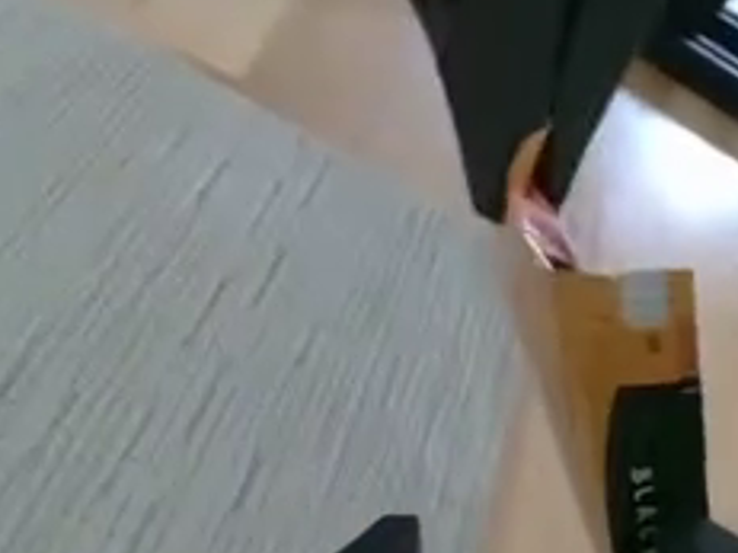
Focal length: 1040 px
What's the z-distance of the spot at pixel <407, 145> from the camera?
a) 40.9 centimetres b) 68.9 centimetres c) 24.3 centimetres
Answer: a)
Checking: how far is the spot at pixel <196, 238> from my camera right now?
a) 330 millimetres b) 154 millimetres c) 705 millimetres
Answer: a)
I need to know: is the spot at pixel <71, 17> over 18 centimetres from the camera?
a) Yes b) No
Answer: a)
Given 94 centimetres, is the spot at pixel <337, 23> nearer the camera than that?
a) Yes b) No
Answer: a)
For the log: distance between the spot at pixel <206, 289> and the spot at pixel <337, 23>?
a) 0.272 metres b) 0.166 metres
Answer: b)
